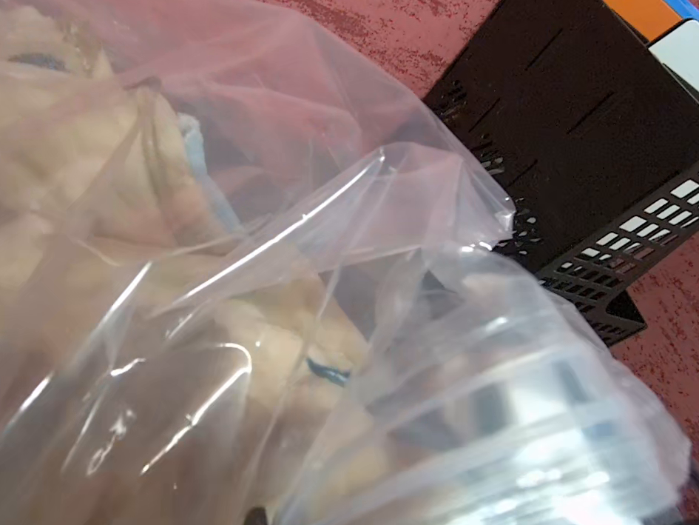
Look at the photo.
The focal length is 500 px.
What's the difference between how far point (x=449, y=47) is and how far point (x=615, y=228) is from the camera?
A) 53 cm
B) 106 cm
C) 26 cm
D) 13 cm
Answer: D
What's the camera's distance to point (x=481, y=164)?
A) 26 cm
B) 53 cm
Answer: B
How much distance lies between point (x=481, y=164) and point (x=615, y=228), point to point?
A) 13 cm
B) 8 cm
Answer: A
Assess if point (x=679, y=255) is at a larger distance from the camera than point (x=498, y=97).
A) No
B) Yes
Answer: B
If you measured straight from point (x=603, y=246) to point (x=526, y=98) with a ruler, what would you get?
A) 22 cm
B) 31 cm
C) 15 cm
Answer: C
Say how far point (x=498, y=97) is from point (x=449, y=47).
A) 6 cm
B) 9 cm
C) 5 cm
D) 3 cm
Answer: B
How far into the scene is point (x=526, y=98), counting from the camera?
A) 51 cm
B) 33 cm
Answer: A
